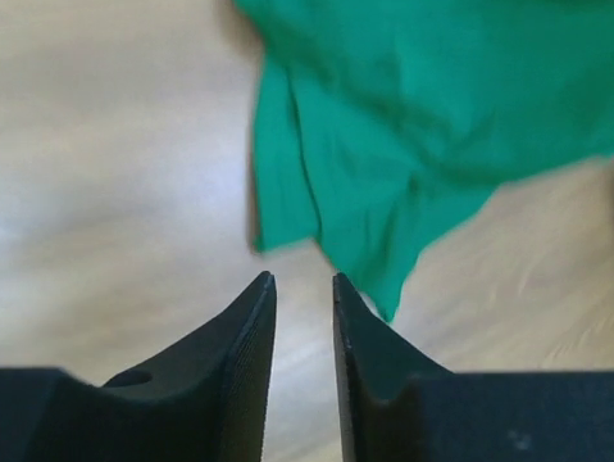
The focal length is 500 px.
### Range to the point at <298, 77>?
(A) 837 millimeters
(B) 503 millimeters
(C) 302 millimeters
C

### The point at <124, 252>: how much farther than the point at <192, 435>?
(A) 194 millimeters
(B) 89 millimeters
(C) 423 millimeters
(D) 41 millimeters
A

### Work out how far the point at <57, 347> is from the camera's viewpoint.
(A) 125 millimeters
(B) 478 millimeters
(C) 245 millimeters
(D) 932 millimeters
C

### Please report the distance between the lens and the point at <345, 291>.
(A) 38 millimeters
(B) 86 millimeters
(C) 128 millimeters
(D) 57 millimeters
C

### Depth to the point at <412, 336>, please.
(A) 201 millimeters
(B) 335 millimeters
B

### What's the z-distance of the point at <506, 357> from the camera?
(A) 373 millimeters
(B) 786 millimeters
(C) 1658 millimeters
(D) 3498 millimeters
A

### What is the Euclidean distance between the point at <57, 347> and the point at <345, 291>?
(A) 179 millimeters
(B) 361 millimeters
A

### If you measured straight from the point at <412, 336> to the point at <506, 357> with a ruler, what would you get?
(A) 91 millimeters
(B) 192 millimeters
A

